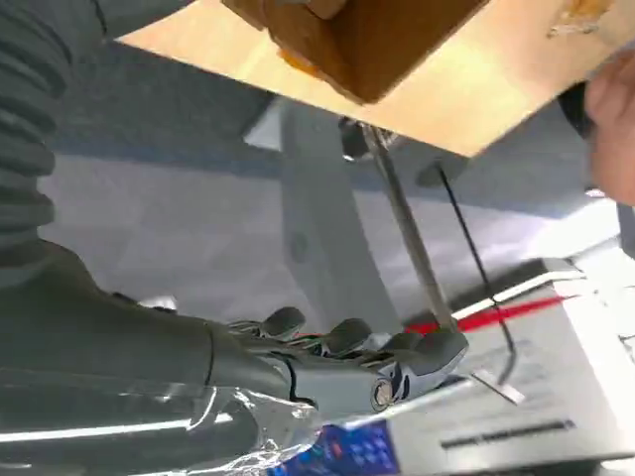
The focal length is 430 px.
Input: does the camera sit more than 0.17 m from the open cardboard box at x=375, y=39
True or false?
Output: True
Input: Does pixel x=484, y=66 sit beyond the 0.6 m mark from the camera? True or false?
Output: False
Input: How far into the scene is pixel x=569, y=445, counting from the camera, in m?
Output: 4.65
